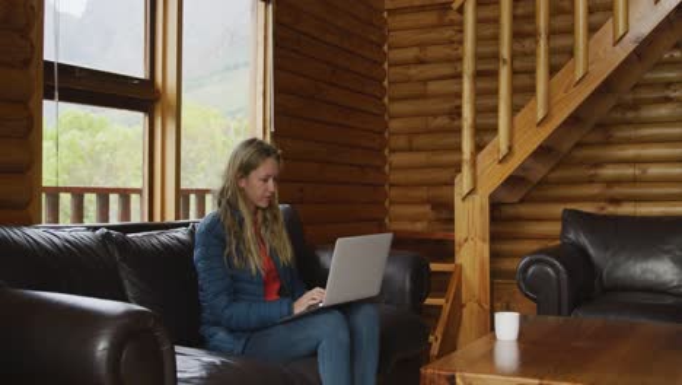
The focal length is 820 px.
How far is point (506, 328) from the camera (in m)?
2.701
